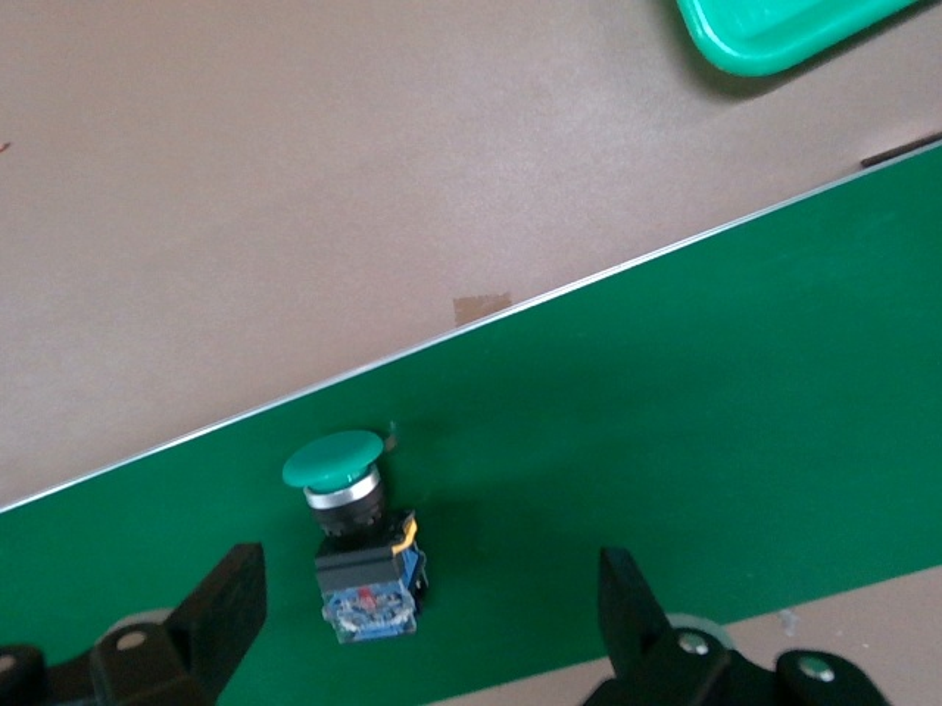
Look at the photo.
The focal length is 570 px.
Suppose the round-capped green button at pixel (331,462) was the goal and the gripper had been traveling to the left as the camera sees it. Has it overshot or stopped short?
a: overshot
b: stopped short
b
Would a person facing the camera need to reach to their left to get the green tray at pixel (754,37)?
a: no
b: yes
b
